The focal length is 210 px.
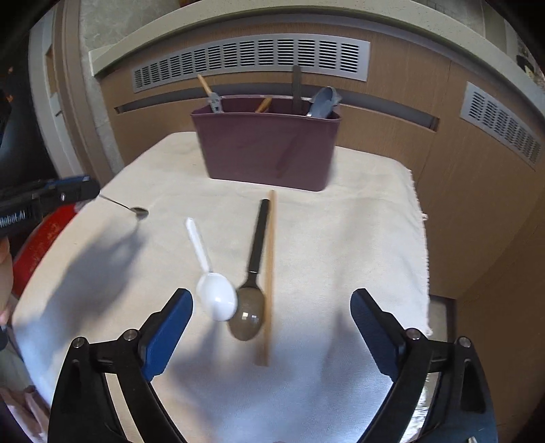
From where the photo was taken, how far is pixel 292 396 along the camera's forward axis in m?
0.115

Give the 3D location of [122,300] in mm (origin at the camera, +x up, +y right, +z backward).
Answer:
(-70, -150, -164)

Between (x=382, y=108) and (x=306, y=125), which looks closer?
(x=306, y=125)

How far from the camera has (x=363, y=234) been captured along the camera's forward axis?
21.2 cm

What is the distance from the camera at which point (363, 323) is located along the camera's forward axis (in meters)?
0.090

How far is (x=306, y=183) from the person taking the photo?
0.264 meters

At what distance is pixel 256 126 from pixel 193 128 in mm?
322

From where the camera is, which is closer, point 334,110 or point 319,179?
point 334,110

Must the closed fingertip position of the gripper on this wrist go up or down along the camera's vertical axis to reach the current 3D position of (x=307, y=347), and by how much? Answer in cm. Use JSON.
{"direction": "down", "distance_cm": 5.2}

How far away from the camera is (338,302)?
0.538ft

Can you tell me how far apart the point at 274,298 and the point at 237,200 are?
13.9 cm

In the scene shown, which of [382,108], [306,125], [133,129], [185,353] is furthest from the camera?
[133,129]

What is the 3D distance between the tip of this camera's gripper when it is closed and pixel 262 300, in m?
0.044

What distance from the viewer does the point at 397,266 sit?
0.180 m

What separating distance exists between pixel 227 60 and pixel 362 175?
1.115ft

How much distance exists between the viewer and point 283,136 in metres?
0.221

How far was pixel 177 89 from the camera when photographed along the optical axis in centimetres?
37.9

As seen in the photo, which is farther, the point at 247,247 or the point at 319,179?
the point at 319,179

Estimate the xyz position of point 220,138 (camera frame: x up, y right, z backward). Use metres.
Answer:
(0.116, -0.064, -0.241)

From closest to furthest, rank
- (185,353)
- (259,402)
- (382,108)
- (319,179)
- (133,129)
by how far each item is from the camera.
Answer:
(259,402), (185,353), (319,179), (382,108), (133,129)

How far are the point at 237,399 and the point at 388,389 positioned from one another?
0.112m

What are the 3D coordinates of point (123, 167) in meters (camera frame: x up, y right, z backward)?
(0.250, -0.576, -0.643)

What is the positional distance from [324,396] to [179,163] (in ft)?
1.268

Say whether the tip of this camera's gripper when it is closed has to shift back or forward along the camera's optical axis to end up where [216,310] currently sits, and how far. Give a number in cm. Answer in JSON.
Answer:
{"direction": "forward", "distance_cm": 2.8}

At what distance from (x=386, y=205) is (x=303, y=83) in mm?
259

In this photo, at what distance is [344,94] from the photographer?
0.302 m

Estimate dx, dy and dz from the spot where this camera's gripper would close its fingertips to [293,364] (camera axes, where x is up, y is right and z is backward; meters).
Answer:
(-0.061, 0.015, -0.003)
